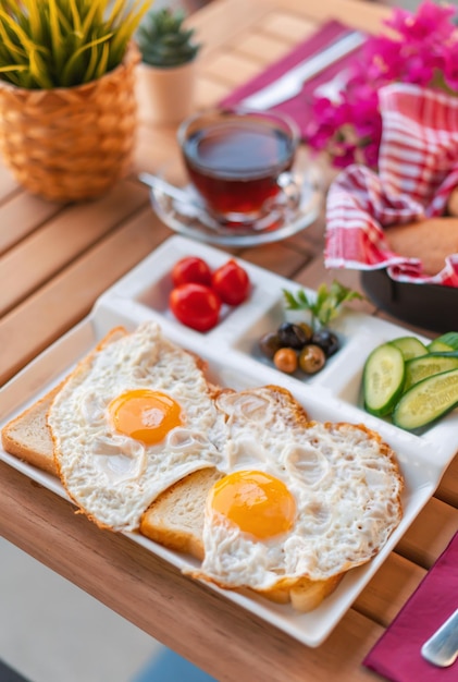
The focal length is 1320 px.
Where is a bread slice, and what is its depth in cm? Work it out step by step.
Position in the image: (188, 536)
Endpoints: (158, 499), (321, 601)
Apparent span = √((321 - 158)² + (601 - 499)²) = 192 px
Physical span ≈ 11.8 cm
Distance = focal length × physical span / apparent span = 1320 × 11.8 / 192 = 81.1 cm
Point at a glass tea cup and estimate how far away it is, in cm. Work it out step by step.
Position in the image: (240, 161)
Endpoints: (189, 117), (297, 202)
Apparent span = √((297 - 189)² + (202 - 117)²) = 137 px
Physical span ≈ 10.8 cm
Distance = focal length × physical span / apparent span = 1320 × 10.8 / 137 = 104.1 cm
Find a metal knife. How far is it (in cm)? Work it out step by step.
Position in the image: (302, 73)
Endpoints: (248, 107), (363, 34)
Apparent span = √((363 - 248)² + (107 - 34)²) = 136 px
Physical span ≈ 12.3 cm
Distance = focal length × physical span / apparent span = 1320 × 12.3 / 136 = 119.4 cm
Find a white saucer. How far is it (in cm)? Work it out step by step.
Position in the image: (252, 234)
Endpoints: (157, 212), (320, 208)
Apparent span = √((320 - 157)² + (212 - 208)²) = 163 px
Physical span ≈ 13.0 cm
Distance = focal length × physical span / apparent span = 1320 × 13.0 / 163 = 105.3 cm
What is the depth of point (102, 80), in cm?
100.7
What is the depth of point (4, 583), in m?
0.913
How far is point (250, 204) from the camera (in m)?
1.031
